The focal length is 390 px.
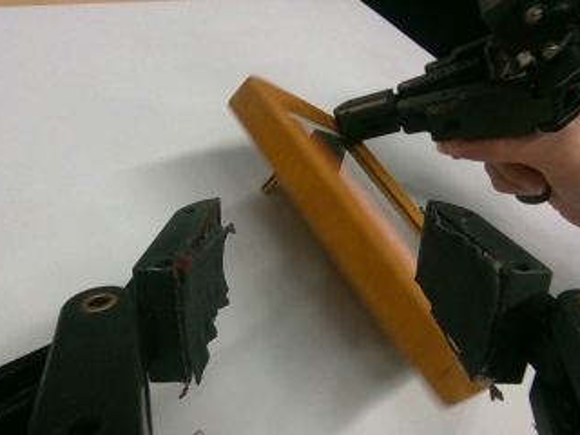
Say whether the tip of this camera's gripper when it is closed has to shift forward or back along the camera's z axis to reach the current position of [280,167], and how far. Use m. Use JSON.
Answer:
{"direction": "forward", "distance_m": 0.077}

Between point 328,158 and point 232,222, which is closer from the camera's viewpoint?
point 328,158

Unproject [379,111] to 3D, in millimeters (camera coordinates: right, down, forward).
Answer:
(56, -66, 245)

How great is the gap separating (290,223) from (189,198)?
6.5 cm

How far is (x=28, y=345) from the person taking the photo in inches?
6.34

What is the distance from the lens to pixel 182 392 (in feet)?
0.554

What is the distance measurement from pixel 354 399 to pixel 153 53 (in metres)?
0.293

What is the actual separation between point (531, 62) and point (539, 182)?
3.22 inches

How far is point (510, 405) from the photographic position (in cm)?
21.9

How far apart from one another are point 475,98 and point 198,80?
8.18 inches

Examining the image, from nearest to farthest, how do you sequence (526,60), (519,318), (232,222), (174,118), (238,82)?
(519,318), (526,60), (232,222), (174,118), (238,82)

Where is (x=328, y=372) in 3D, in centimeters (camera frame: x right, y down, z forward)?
(1.9, 7.7, 19.7)

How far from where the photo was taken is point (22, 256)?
7.20 inches

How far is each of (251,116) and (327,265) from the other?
0.099 m

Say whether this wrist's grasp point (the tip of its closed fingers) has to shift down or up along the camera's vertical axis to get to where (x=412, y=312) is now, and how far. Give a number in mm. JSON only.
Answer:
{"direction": "down", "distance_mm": 35}

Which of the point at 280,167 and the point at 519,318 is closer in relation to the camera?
the point at 519,318

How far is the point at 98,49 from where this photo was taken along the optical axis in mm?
299

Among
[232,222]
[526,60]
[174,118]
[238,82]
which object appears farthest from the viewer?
[238,82]

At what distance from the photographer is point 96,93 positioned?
0.268 meters

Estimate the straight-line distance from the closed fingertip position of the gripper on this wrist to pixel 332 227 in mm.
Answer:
63

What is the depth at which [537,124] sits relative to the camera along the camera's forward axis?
0.646 ft

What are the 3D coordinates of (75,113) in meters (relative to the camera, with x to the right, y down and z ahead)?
(-0.138, -0.067, 0.250)

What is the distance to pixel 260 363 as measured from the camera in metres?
0.188

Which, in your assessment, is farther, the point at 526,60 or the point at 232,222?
the point at 232,222

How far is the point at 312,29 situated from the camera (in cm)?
44.2

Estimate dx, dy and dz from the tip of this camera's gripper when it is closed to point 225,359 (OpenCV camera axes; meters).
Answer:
(-0.039, 0.065, 0.072)

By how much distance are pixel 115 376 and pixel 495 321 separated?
6.6 centimetres
